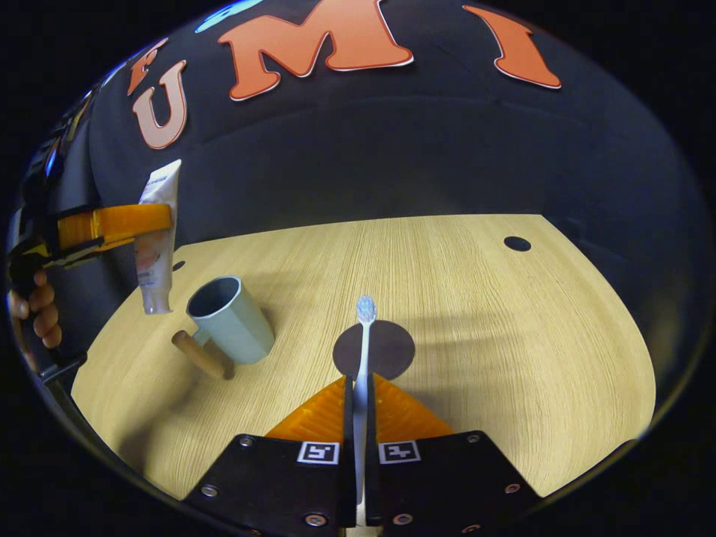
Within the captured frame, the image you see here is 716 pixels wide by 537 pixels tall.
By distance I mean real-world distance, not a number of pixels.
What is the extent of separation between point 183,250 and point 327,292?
642 mm

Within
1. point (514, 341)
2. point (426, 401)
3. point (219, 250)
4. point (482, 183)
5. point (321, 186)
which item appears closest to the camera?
point (426, 401)

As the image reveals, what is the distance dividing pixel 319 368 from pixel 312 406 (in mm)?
154

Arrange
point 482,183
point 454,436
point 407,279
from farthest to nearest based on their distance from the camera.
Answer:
point 482,183
point 407,279
point 454,436

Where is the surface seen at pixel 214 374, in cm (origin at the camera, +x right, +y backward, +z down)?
(-16.6, -21.5, 13.7)

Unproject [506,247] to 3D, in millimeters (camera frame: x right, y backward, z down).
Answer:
(262, -366, -43)

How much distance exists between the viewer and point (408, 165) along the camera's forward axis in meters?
0.424

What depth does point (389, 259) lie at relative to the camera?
15.70 inches

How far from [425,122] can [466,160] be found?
0.115m

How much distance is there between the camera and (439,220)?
0.486 metres

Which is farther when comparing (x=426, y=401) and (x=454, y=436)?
(x=426, y=401)

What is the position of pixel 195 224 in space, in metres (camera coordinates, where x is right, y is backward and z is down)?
(-0.507, -0.615, -0.163)

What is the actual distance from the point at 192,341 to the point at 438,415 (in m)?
0.255

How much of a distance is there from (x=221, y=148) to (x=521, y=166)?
660mm

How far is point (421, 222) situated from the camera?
49.1cm

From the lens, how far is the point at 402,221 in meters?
0.510

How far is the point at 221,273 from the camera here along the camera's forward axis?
46.7cm

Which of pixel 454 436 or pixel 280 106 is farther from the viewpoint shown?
pixel 280 106

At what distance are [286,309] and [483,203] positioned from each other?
1.500 feet

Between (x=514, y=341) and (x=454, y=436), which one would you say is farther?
(x=514, y=341)

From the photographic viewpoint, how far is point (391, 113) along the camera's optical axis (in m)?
0.345

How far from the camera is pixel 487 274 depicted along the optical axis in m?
0.321

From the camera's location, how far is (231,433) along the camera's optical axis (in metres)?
0.169
